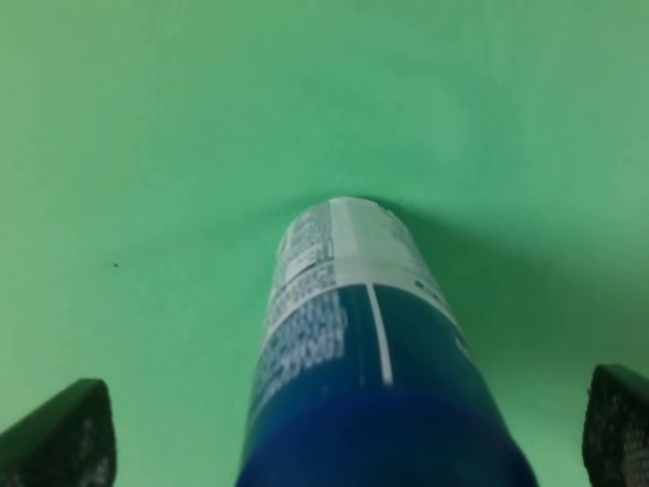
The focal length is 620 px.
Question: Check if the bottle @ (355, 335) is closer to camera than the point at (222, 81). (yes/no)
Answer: yes

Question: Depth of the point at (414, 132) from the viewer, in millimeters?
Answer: 231 millimeters

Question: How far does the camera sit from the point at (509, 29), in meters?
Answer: 0.223 meters

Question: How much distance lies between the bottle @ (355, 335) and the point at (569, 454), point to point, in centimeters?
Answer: 19.8 centimeters

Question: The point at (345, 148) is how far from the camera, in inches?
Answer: 9.2 inches

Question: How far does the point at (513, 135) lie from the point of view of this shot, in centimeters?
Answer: 23.1 centimeters

